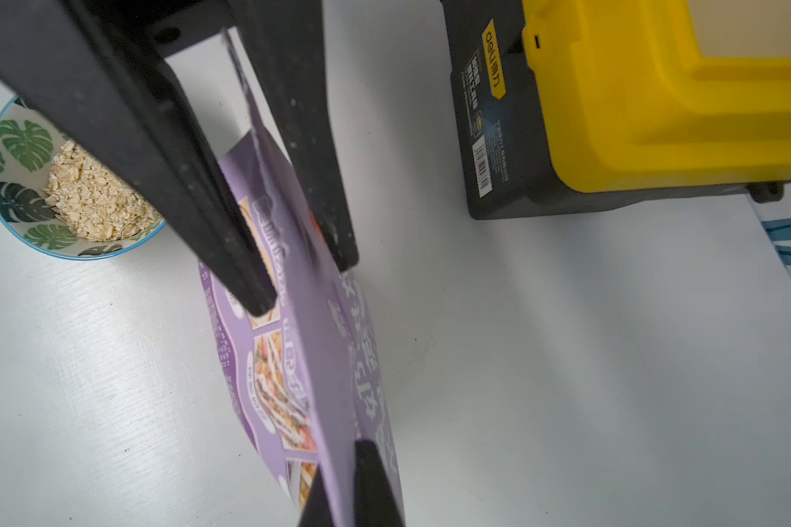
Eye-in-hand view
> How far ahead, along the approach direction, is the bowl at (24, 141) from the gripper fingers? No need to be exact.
18 centimetres from the fingertips.
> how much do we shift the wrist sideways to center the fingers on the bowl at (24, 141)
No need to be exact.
It's 21 centimetres to the left.
